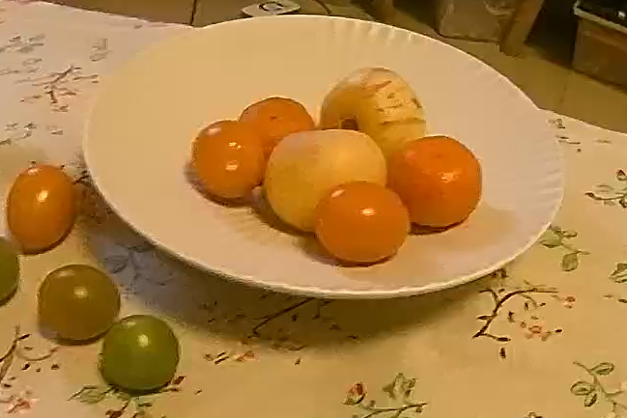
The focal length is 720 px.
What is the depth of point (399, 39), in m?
0.369
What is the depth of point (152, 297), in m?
0.286
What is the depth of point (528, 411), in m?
0.250
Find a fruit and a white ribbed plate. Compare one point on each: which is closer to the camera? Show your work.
Fruit: at (311, 163), depth: about 27.7 cm
White ribbed plate: at (193, 80), depth: about 34.5 cm
Compare the depths: 27.7 < 34.5
Closer to the camera: fruit
